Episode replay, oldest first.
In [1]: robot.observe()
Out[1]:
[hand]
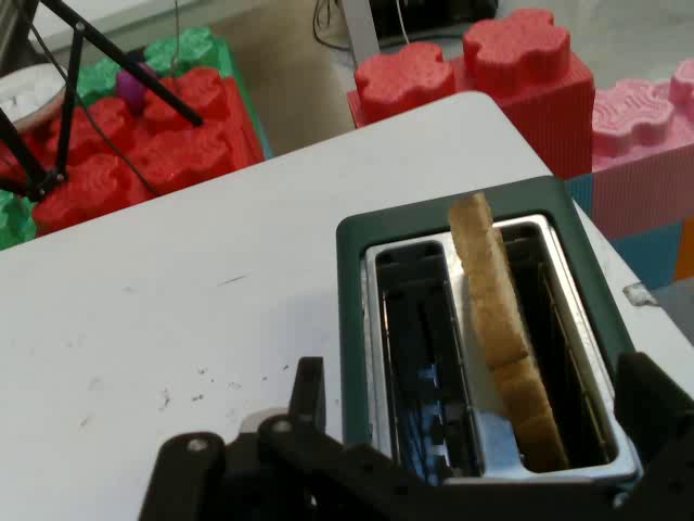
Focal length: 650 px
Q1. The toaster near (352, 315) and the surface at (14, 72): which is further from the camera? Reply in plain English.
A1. When the toaster near (352, 315) and the surface at (14, 72) are compared by camera distance, the farther is the surface at (14, 72).

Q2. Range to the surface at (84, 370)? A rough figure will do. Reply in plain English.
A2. The surface at (84, 370) is at a depth of 0.55 metres.

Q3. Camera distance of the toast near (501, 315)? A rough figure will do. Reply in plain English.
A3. Along the camera's viewing axis, the toast near (501, 315) is 0.24 metres out.

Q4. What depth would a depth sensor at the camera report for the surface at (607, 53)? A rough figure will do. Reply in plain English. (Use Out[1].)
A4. The camera is separated from the surface at (607, 53) by 1.80 metres.

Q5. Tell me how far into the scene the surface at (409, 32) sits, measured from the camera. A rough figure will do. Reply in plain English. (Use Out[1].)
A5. Measured from the camera, the surface at (409, 32) is 2.11 metres away.

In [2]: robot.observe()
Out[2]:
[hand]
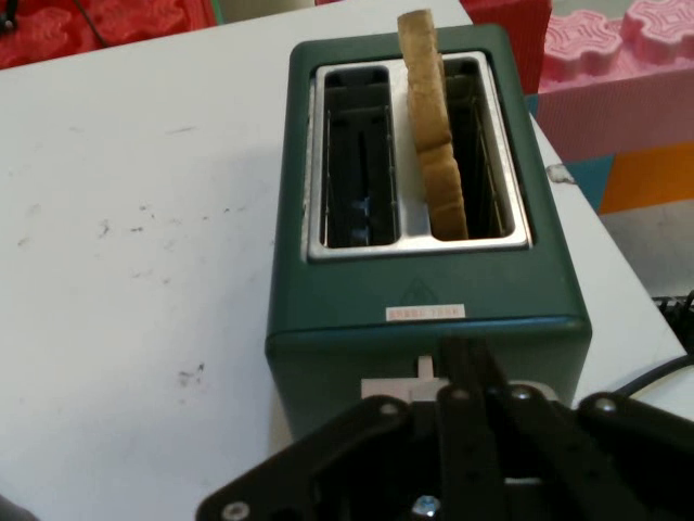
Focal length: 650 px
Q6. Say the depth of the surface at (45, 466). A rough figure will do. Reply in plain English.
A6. Measured from the camera, the surface at (45, 466) is 0.40 metres away.

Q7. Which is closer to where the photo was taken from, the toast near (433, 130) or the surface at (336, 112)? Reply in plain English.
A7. Between the toast near (433, 130) and the surface at (336, 112), the lens is nearest to the toast near (433, 130).

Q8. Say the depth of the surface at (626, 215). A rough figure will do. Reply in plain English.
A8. By my estimate, the surface at (626, 215) is 1.25 metres from the camera.

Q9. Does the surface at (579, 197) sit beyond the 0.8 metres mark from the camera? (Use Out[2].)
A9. nope

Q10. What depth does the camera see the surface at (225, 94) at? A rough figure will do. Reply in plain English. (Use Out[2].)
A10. The surface at (225, 94) is at a depth of 0.62 metres.

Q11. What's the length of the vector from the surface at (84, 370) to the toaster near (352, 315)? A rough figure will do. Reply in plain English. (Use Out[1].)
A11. In the real scene, the surface at (84, 370) and the toaster near (352, 315) are separated by 0.33 metres, point to point.

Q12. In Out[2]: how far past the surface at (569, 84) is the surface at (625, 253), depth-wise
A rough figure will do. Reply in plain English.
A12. Along the viewing axis, the surface at (625, 253) lies beyond the surface at (569, 84) by 0.22 metres.

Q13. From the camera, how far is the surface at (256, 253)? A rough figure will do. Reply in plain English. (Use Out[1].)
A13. Along the camera's viewing axis, the surface at (256, 253) is 0.60 metres out.

